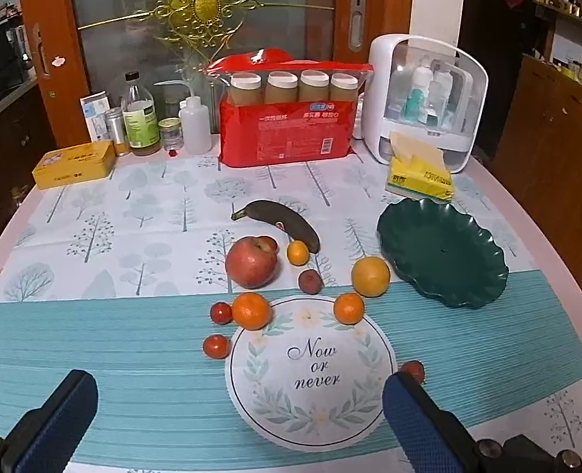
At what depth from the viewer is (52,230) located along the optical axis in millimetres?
507

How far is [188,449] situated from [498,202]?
0.775 m

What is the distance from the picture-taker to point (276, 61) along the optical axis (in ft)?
1.876

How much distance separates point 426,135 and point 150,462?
729 millimetres

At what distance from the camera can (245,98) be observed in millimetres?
569

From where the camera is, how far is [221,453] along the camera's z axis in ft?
0.923

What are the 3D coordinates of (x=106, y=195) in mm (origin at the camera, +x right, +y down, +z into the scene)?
(-352, -87, 589)

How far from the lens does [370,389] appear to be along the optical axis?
1.151ft

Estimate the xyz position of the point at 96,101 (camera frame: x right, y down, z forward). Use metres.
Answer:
(-0.438, -0.336, 0.664)

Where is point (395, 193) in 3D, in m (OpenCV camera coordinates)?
(0.207, -0.088, 0.651)

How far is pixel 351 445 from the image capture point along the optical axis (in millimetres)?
300

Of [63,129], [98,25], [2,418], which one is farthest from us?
[63,129]

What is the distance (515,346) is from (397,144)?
0.425 m

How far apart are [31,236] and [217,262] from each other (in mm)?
368

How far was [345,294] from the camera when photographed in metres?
0.412

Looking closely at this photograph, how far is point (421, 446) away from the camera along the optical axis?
0.080m

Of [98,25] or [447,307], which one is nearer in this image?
[447,307]

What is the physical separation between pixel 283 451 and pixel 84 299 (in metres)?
0.330

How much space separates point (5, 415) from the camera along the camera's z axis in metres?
0.256

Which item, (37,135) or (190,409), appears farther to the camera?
(37,135)

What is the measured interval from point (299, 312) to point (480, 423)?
10.84 inches

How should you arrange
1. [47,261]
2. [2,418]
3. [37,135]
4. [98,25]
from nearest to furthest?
1. [2,418]
2. [47,261]
3. [98,25]
4. [37,135]

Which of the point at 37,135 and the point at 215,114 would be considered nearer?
the point at 215,114
